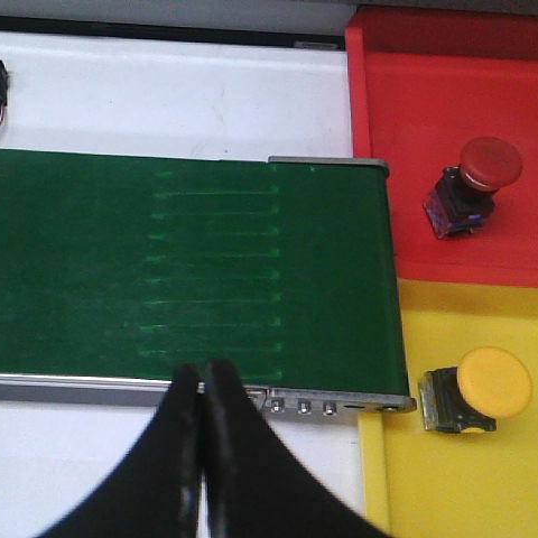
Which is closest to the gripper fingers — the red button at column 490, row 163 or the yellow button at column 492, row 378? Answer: yellow button
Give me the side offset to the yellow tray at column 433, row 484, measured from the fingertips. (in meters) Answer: right 0.138
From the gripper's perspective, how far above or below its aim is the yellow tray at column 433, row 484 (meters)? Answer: down 0.181
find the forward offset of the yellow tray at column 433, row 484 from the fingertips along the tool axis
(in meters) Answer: 0.175
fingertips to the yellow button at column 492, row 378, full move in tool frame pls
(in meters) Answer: right 0.150, then down 0.093, then forward 0.157
